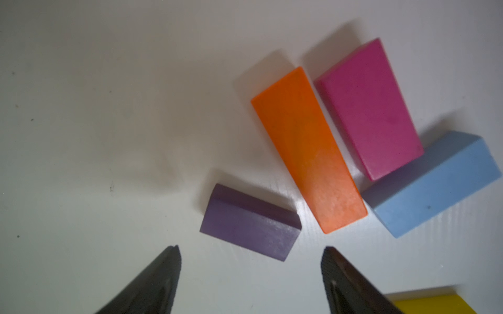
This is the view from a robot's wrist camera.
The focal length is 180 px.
> What does the orange bar at x=287, y=107 measure across, in centimeters?
2.8
> 1 centimeter: is the purple block at x=241, y=219 wider than that? Write 1 for yes and 0 for no.
1
> Tell me how far into the scene the orange bar at x=287, y=107 sits, measured from the camera. [centimeters]
8.6
